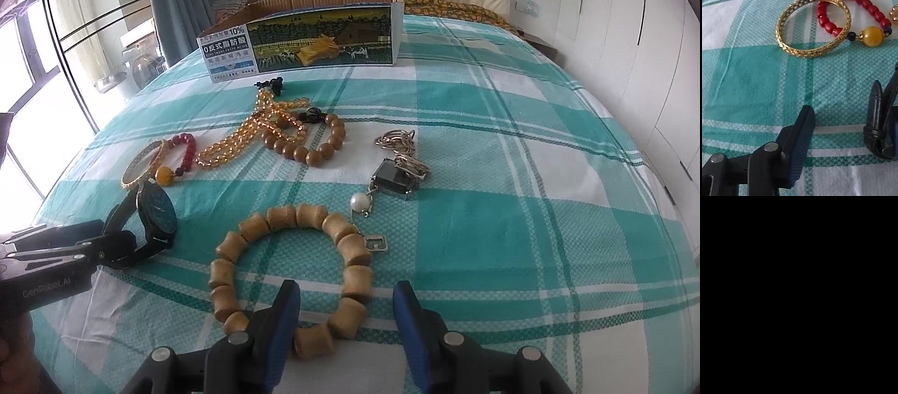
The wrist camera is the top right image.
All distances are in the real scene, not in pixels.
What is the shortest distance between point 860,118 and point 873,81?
1.16 inches

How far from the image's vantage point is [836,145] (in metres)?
0.120

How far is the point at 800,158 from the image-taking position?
0.093 meters

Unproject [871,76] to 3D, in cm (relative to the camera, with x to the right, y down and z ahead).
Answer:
(5.3, -1.5, 13.1)

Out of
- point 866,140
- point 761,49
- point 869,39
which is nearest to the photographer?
point 866,140

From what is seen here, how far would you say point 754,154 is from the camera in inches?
3.24

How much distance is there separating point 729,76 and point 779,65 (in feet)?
0.155

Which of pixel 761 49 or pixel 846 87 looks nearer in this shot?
pixel 846 87

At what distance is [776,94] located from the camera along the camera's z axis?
5.59 inches

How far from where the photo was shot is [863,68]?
13.5cm

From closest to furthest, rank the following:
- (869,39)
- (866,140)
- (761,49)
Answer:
(866,140)
(869,39)
(761,49)

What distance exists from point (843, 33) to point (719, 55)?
0.118 metres

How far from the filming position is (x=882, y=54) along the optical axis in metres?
0.135

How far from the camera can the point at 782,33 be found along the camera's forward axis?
16.3 centimetres

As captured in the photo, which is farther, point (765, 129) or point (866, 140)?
point (765, 129)

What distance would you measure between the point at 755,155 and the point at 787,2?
15.8 cm

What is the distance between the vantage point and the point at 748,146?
0.432 ft

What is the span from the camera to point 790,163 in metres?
0.081

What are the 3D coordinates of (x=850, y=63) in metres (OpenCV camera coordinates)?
(0.038, -0.026, 0.138)

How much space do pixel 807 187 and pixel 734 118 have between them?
7.3cm

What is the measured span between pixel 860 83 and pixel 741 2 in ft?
0.548

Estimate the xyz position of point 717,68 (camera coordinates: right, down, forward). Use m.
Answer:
(-0.079, -0.024, 0.165)

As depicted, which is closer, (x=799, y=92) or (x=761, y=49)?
(x=799, y=92)
